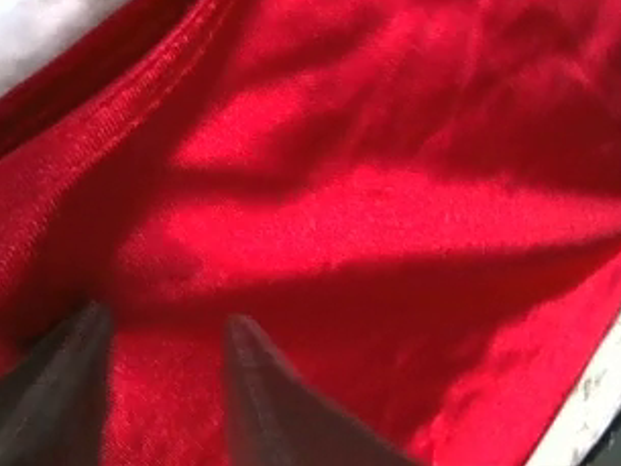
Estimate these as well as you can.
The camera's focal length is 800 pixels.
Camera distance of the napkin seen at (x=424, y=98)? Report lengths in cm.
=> 20.6 centimetres
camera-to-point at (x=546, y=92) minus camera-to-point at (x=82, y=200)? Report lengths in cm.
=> 11.4 centimetres
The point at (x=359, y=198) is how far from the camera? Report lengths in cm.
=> 19.9 centimetres
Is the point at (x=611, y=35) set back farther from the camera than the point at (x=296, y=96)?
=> yes
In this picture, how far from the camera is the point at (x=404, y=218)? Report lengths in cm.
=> 21.5 centimetres
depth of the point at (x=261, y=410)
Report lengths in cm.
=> 9.4 centimetres
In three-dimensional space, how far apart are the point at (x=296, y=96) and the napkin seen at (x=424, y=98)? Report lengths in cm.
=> 4.7 centimetres
